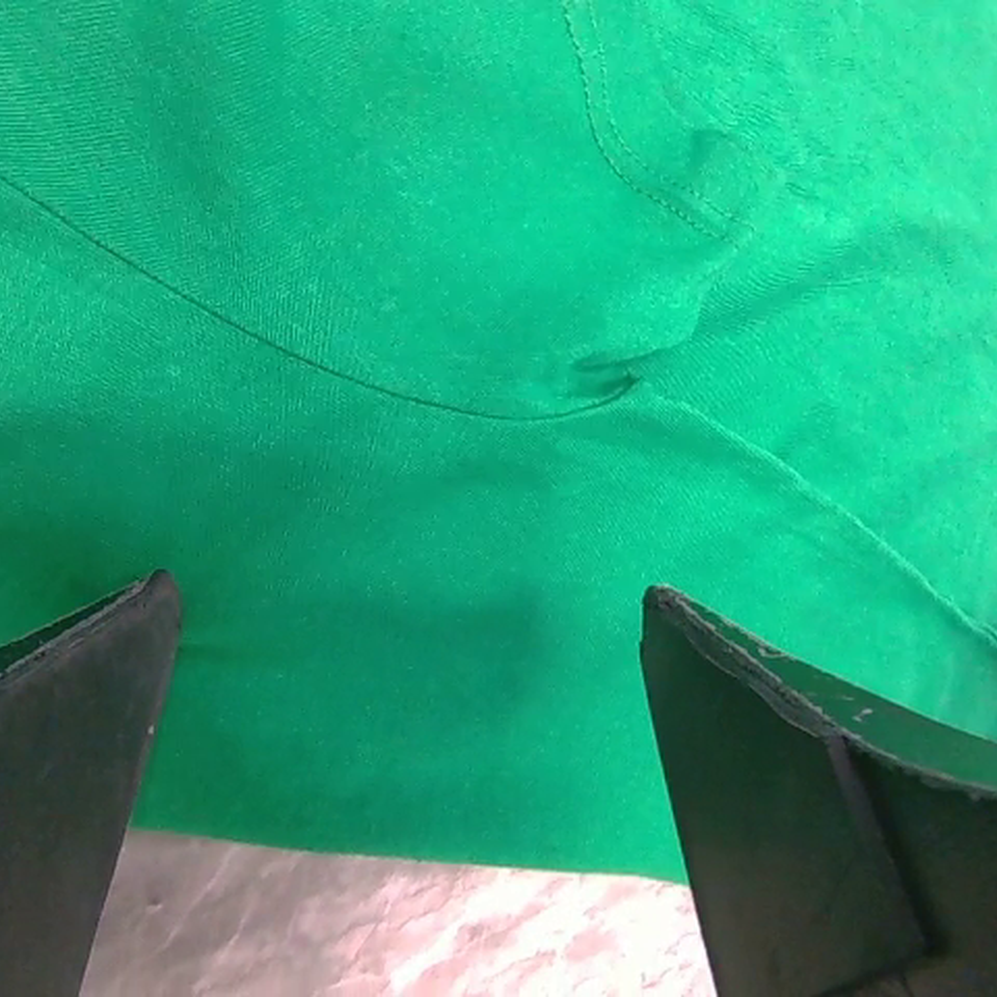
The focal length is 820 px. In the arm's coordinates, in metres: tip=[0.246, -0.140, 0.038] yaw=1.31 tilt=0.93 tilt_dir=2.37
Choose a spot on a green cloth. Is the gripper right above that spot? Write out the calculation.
Green cloth: pixel (433, 327)
Where the gripper would land: (345, 578)
Gap right in the image: about 0.021 m
Gap up in the image: about 0.052 m
Image right, in the arm's axes = (cos(yaw), sin(yaw)) = (cos(1.31), sin(1.31)) = (0.258, 0.966)
Image up, in the arm's axes = (-sin(yaw), cos(yaw)) = (-0.966, 0.258)
Move = gap right * image right + gap up * image up = 0.021 * (0.258, 0.966) + 0.052 * (-0.966, 0.258) = (-0.045, 0.034) m
Goal = tip + move = (0.246, -0.140) + (-0.045, 0.034) = (0.201, -0.106) m
Distance to move = sqrt((-0.045)^2 + 0.034^2) = 0.056 m
Lined up (within 0.02 m)? 0.056 >= 0.02, so no
